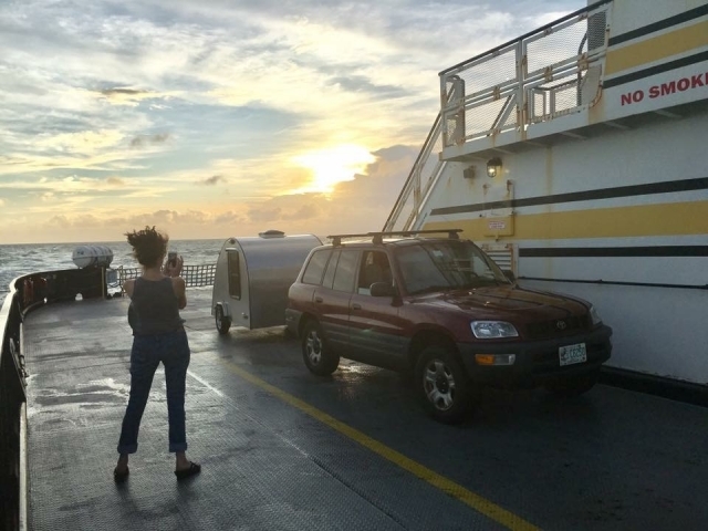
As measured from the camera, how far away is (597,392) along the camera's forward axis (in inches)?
285

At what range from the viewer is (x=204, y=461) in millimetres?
5223

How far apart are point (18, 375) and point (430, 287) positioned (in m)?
4.53

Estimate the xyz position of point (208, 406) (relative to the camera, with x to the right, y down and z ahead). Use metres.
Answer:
(-1.63, 1.58, 6.96)

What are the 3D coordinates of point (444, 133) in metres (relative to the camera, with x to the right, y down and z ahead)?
(1.46, -2.14, 10.09)

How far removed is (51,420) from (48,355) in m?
4.45

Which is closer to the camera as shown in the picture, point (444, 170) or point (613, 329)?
point (613, 329)

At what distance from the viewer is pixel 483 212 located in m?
9.73

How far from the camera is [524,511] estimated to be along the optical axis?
4.12 m

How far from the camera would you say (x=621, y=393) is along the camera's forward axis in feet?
23.5

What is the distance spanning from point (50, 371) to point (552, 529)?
7.82 m

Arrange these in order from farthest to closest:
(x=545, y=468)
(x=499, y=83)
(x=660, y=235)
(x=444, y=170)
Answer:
(x=444, y=170)
(x=499, y=83)
(x=660, y=235)
(x=545, y=468)

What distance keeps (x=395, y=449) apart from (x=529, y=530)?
1690mm

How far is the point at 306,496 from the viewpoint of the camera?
4449 mm

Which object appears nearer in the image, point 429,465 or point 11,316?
point 429,465

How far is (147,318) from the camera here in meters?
4.74

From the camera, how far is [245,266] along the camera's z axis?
1152cm

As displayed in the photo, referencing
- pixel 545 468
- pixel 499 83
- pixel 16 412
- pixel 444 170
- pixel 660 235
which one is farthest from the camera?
pixel 444 170

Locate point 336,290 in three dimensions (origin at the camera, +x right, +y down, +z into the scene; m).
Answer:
(-0.22, 0.31, 7.82)

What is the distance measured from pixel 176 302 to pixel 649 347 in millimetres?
5513

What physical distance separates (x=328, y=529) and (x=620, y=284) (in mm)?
5241

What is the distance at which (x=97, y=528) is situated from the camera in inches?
160

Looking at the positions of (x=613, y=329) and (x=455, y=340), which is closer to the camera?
(x=455, y=340)
